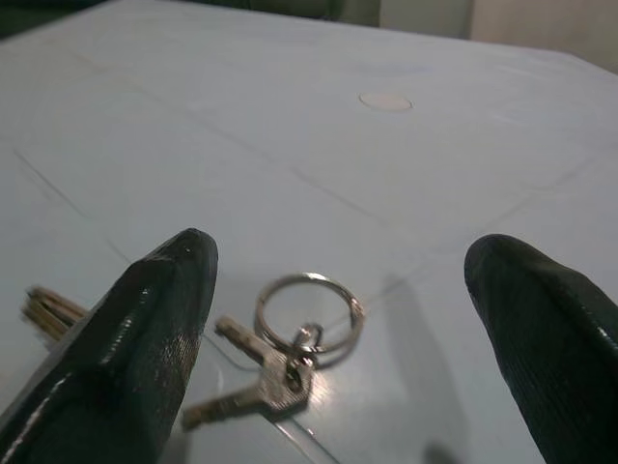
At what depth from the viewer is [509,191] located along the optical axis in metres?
0.244

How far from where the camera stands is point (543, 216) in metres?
0.224

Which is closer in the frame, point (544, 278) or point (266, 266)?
point (544, 278)

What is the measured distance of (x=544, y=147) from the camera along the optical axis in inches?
12.12

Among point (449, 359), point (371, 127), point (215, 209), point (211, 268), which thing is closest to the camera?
point (211, 268)

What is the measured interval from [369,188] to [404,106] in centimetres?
15.9

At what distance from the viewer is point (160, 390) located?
0.067 metres

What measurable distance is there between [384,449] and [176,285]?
82mm

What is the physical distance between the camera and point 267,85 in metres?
0.372

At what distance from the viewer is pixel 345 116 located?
0.324 meters

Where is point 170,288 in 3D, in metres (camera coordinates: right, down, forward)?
(-0.025, 0.011, 0.071)

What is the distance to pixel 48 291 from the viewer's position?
0.479 ft

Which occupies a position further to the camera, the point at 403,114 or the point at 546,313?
the point at 403,114

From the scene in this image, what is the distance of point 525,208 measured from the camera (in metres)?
0.229

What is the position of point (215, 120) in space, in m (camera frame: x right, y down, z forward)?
(-0.069, -0.079, 0.294)

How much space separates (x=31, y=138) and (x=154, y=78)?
0.142 meters

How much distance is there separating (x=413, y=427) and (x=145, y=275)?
9.4 cm

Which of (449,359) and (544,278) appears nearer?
(544,278)

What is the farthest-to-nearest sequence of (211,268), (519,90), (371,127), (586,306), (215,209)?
1. (519,90)
2. (371,127)
3. (215,209)
4. (211,268)
5. (586,306)

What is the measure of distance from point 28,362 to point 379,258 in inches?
5.39

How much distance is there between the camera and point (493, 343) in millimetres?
91

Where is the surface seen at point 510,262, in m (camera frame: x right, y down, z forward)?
(0.043, 0.008, 0.083)

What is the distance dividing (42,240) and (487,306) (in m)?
0.177
